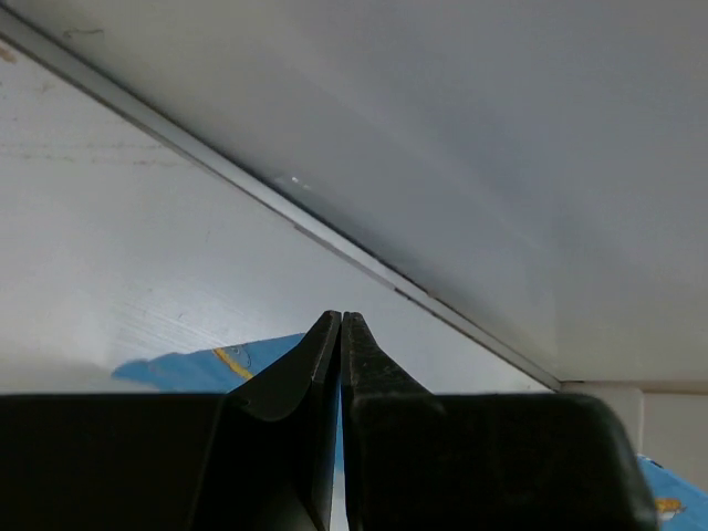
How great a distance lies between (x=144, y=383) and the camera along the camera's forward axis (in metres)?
0.42

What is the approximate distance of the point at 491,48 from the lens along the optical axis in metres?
0.31

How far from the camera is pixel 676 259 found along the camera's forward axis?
46.9 centimetres

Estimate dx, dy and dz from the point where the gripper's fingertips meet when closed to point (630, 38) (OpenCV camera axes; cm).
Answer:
(18.2, -16.7, 12.7)

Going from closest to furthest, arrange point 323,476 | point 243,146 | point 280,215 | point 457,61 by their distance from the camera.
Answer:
point 323,476, point 457,61, point 243,146, point 280,215

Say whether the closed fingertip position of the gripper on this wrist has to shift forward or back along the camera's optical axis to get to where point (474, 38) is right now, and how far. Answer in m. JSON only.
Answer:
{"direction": "forward", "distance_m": 0.156}

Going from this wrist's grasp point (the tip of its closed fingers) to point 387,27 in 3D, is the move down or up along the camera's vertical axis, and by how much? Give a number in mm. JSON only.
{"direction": "up", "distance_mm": 196}

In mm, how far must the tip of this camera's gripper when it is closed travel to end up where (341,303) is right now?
438

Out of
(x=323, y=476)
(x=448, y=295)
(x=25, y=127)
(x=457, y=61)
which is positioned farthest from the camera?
(x=448, y=295)

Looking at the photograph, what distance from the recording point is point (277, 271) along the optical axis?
1.737ft

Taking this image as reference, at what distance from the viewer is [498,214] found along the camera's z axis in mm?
484

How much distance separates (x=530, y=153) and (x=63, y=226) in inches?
16.95

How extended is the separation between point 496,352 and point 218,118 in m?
0.62

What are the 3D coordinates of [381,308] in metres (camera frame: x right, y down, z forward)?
(0.035, 0.053, 0.632)

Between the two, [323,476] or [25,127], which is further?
[25,127]

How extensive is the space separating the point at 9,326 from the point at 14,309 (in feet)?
0.05

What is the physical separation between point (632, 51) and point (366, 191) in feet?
0.96

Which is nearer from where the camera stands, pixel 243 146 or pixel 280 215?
pixel 243 146

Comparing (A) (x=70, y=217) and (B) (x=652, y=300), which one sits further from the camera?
(B) (x=652, y=300)

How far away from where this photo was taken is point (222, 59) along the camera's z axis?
0.39 meters

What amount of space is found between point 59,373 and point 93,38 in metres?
0.31

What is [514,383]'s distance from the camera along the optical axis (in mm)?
830

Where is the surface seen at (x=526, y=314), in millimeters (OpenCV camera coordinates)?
(276, 70, 705)

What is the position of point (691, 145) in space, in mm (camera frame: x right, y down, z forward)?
(261, -99, 334)

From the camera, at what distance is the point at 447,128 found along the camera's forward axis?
15.32 inches

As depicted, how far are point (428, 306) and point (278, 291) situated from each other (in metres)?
0.28

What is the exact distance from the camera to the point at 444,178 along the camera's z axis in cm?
45.3
